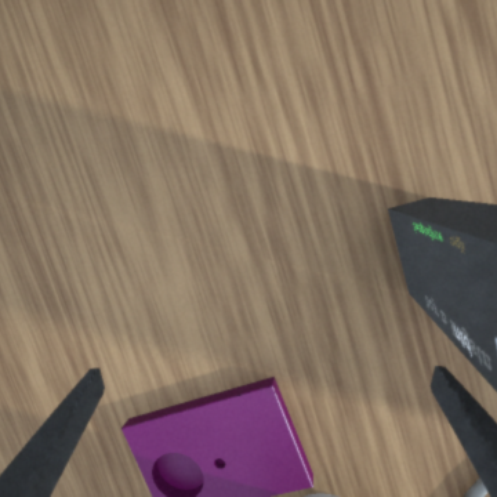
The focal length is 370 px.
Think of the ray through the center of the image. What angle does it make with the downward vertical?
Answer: Roughly 14 degrees.
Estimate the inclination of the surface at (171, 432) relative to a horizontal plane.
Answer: Roughly 0 degrees.
